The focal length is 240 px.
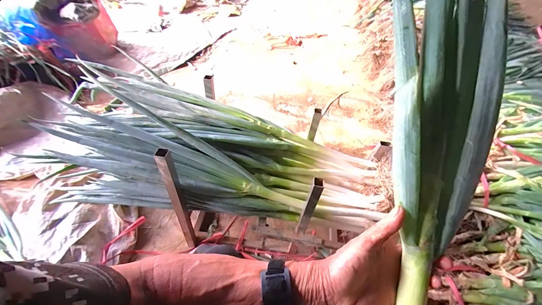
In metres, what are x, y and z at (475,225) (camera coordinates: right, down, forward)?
(0.715, 0.255, 0.833)

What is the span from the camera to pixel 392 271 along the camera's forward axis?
29.6cm

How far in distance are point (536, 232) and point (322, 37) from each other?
2.045 metres

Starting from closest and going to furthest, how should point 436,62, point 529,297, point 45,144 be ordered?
1. point 436,62
2. point 529,297
3. point 45,144

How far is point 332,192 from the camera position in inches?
28.63

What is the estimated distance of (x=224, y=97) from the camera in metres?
1.490

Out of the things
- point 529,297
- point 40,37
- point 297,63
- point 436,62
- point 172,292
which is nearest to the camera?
point 172,292

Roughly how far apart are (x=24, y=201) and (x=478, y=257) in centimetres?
160.6

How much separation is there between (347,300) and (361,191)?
1.758 ft

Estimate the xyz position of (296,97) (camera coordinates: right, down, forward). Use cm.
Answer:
(16.9, -36.0, 155.3)

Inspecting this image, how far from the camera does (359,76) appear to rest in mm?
1787

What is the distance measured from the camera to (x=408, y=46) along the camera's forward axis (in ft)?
1.079

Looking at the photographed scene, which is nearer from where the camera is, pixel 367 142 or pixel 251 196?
pixel 251 196

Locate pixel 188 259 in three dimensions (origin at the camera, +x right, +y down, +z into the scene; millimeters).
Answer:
(-107, 139, 310)

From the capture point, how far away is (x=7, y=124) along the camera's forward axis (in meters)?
1.085

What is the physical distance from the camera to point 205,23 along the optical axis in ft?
7.307

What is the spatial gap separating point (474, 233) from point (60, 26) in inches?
88.58

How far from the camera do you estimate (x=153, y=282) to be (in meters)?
0.285

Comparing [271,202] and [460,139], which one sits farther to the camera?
[271,202]

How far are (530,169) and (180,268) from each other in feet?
3.820

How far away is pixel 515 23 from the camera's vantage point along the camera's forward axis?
169.5cm

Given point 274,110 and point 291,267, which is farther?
point 274,110

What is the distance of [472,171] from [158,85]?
0.796 m
